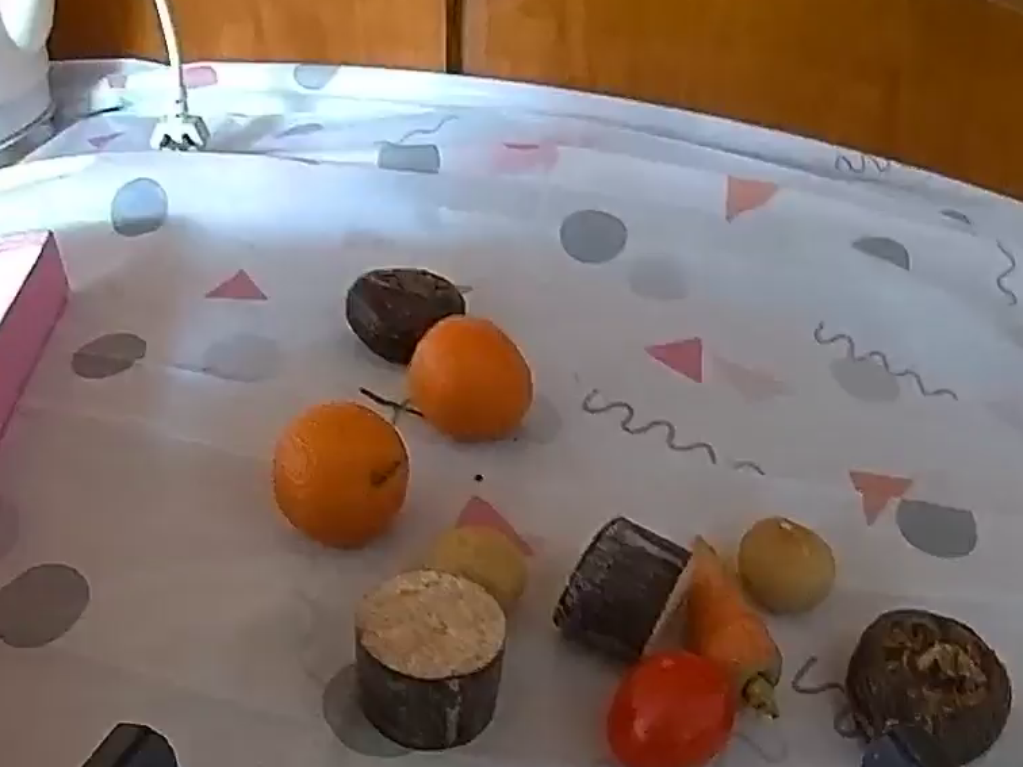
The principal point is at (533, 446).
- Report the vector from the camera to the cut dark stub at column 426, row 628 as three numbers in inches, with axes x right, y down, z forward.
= -0.8, 1.3, 7.2
